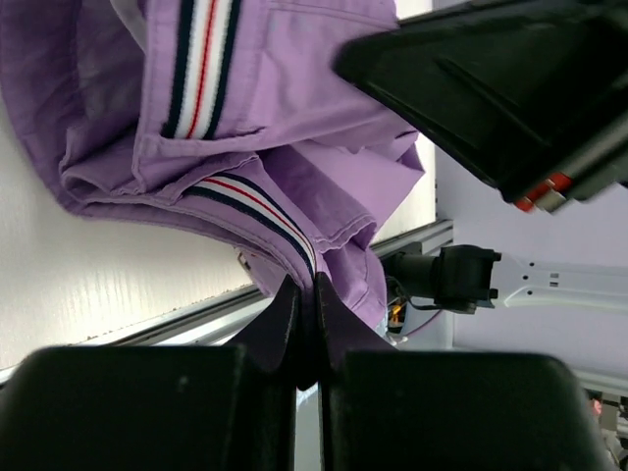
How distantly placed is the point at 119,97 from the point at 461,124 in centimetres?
17.1

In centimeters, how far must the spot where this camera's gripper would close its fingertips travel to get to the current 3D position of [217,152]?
6.3

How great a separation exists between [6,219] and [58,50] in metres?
0.089

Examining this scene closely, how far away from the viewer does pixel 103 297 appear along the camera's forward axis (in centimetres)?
23.8

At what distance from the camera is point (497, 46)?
0.128 m

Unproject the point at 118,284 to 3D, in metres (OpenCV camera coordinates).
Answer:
(-0.126, 0.030, 0.245)

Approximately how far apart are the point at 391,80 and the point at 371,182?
0.377 feet

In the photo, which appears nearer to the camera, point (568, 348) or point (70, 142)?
point (70, 142)

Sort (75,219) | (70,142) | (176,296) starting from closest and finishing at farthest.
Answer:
(70,142), (75,219), (176,296)

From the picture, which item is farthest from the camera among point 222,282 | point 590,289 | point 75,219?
point 590,289

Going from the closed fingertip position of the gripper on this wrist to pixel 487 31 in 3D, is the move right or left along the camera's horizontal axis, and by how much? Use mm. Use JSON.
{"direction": "right", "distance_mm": 60}

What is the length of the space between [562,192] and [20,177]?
0.839 feet

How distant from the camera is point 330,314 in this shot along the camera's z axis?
103mm

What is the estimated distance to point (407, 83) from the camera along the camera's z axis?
0.141m

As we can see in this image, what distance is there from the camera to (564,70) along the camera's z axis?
126 millimetres

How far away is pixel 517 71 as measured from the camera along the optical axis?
0.131 meters

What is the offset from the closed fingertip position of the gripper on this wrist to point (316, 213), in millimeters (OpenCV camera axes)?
(4, -31, 63)

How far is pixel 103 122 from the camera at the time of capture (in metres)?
0.196

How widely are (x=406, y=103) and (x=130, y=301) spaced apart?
211 millimetres

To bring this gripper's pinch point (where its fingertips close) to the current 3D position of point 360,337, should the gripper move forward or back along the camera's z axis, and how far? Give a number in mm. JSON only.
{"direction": "back", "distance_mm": 61}

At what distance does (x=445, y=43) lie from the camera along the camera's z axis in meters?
0.130

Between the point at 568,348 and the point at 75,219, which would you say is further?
the point at 568,348

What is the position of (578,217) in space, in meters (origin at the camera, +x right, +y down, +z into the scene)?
(0.492, -0.038, 0.711)

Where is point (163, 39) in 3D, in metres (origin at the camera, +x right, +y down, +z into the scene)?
(-0.047, -0.061, 0.118)

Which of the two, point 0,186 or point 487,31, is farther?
point 0,186

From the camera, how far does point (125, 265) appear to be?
0.817 ft

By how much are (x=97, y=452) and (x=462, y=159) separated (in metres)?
0.156
